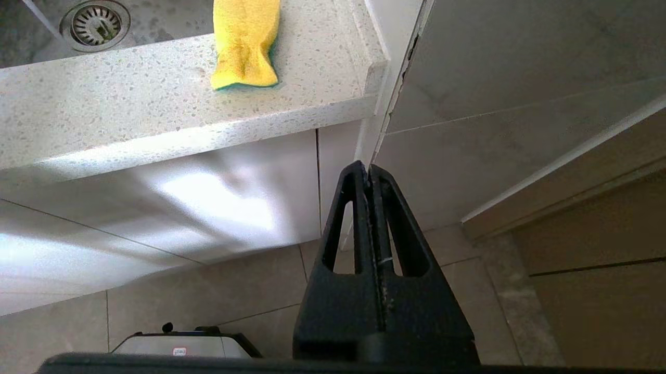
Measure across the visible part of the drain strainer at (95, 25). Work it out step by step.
Real size: about 12.5 cm
Edges: (60, 25), (128, 25)
Size in the image = 128 - 60 = 68 px
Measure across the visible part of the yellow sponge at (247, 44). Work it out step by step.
Real size: about 5.0 cm
Edges: (216, 43), (271, 45)
Size in the image = sqrt((271 - 216)^2 + (45 - 43)^2) = 55 px
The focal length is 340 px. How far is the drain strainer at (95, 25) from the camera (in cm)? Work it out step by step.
Depth = focal length * real size / size in the image = 340 * 12.5 / 68 = 62.5 cm
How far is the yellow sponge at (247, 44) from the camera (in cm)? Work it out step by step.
Depth = focal length * real size / size in the image = 340 * 5.0 / 55 = 30.9 cm
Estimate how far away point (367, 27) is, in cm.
28.1
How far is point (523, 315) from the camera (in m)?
1.149
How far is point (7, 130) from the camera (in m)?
0.290
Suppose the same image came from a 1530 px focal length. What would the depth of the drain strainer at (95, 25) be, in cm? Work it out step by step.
Depth = focal length * real size / size in the image = 1530 * 12.5 / 68 = 281.2 cm
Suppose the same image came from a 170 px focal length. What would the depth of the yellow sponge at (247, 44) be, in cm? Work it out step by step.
Depth = focal length * real size / size in the image = 170 * 5.0 / 55 = 15.5 cm
